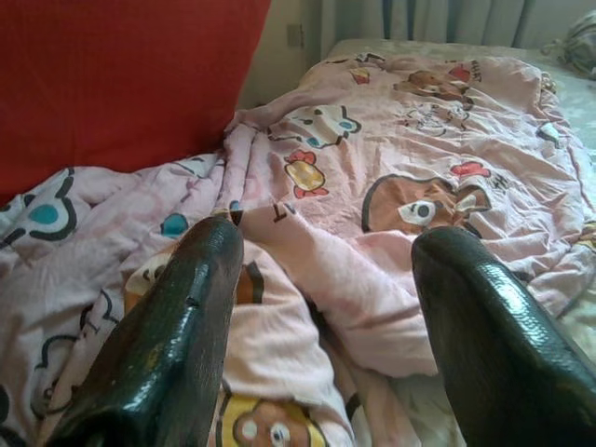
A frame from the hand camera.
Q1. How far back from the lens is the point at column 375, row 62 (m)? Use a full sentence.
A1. From where the picture was taken, the point at column 375, row 62 is about 1.073 metres away.

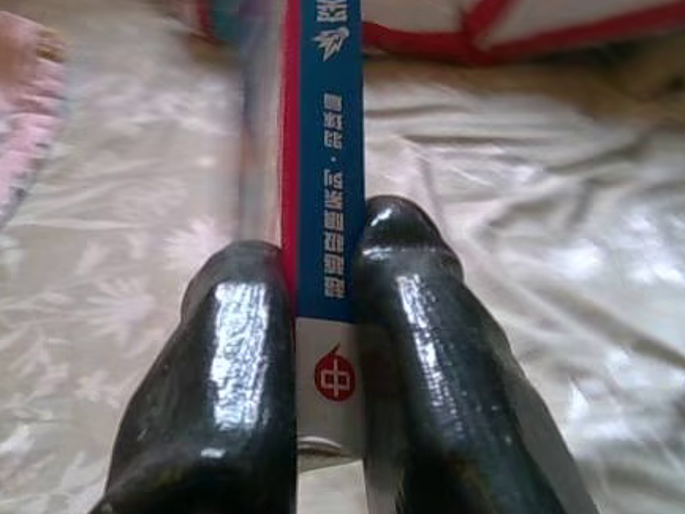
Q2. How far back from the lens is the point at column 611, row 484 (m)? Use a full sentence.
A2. From where the picture was taken, the point at column 611, row 484 is about 0.454 metres away.

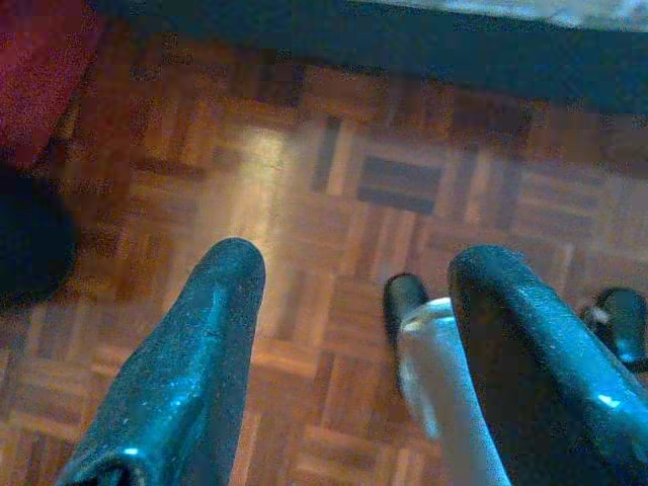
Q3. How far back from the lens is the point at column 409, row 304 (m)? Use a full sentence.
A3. From where the picture was taken, the point at column 409, row 304 is about 0.610 metres away.

